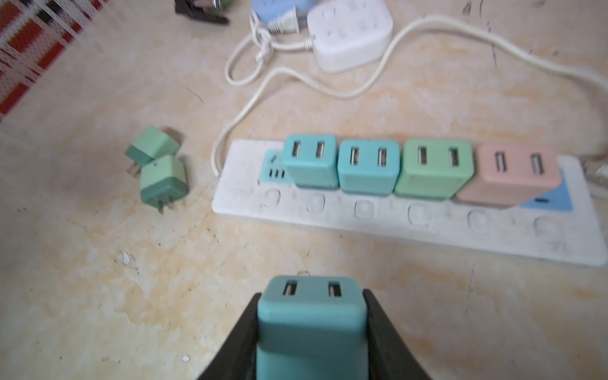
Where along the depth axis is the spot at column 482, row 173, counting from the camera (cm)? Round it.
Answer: 13 cm.
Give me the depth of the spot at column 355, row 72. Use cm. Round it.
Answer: 27 cm.
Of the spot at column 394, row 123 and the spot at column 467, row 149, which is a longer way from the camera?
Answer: The spot at column 394, row 123.
